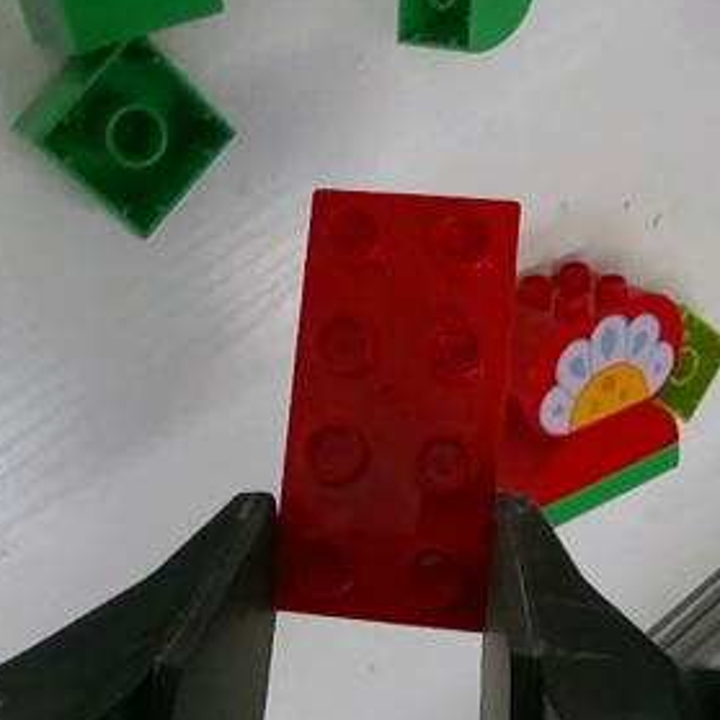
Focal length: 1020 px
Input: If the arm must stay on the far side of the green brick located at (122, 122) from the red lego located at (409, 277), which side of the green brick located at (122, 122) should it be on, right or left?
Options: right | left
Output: left
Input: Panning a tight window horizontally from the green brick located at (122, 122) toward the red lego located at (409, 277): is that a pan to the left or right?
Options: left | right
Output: right
